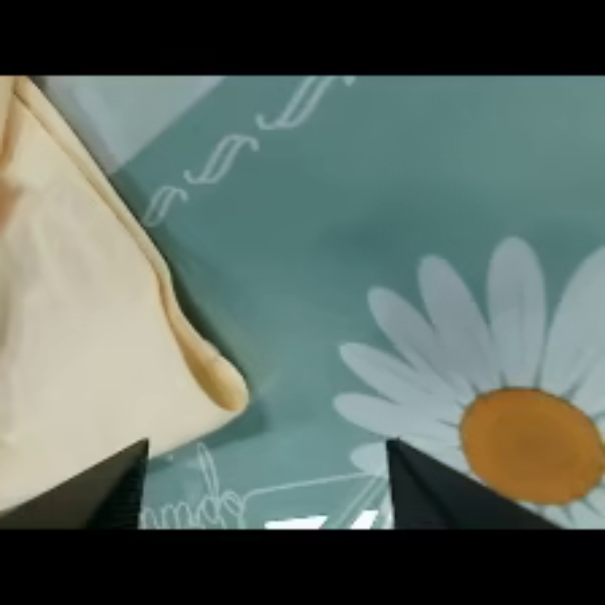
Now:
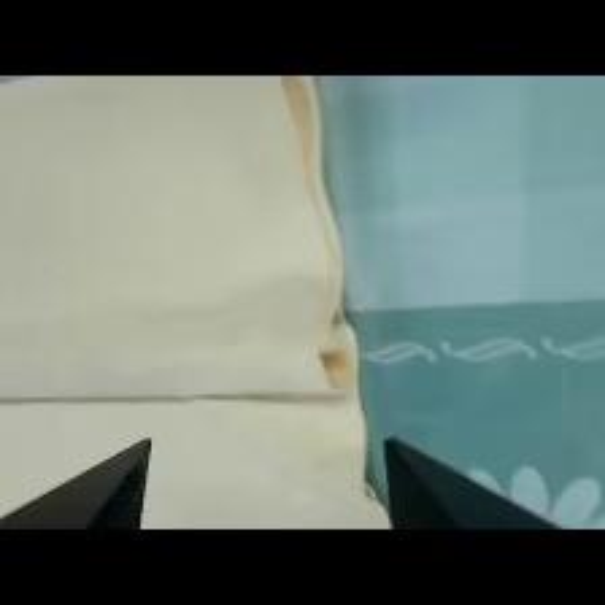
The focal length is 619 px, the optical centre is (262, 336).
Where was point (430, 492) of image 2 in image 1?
on the gripper
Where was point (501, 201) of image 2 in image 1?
out of view
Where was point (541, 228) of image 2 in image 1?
out of view
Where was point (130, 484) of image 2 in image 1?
on the gripper
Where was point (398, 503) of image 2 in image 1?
on the gripper
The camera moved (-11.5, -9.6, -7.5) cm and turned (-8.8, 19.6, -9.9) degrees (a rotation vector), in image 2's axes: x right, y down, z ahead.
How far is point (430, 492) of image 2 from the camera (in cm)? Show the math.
In image 1: it moves with the camera, so can't triangulate
Depth ≈ 15.8 cm
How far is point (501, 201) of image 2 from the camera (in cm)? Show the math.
In image 1: out of view, so can't triangulate
Depth ≈ 21.1 cm
